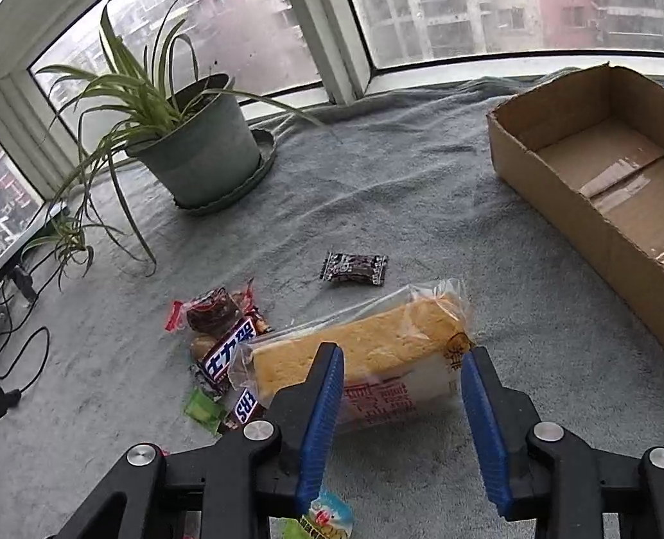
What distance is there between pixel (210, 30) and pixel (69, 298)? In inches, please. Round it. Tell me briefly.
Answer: It comes to 17 in.
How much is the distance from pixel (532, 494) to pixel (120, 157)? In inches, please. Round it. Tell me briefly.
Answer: Estimated: 33 in.
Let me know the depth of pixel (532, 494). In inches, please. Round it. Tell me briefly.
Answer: The camera is 2 in from pixel (532, 494).
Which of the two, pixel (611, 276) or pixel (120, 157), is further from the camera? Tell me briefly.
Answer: Pixel (120, 157) is more distant.
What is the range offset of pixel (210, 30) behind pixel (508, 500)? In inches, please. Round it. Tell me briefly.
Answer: About 17 in.
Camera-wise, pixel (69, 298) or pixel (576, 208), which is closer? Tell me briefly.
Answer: That's pixel (576, 208).
